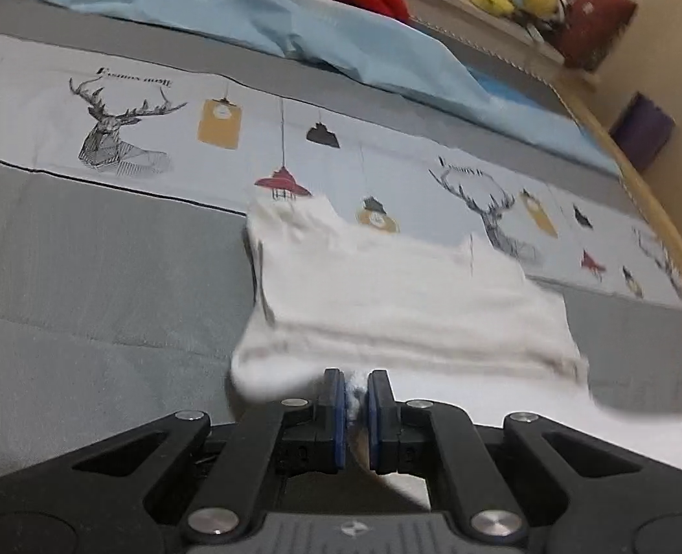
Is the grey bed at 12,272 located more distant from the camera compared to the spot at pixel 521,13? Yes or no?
no
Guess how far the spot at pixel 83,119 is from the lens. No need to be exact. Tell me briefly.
The depth of the spot at pixel 83,119 is 568 millimetres.
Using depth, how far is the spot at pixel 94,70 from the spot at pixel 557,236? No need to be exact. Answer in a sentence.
Taking depth into account, the spot at pixel 94,70 and the spot at pixel 557,236 are 888 millimetres apart.
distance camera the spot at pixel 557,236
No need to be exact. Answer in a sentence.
The camera sees the spot at pixel 557,236 at a depth of 873 millimetres.
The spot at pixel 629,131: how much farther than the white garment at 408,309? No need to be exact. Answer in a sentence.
Subtracting the depth of the white garment at 408,309 from that of the spot at pixel 629,131 gives 940 millimetres.
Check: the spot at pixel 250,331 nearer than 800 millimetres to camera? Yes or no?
yes
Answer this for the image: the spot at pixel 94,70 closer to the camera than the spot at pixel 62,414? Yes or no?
no
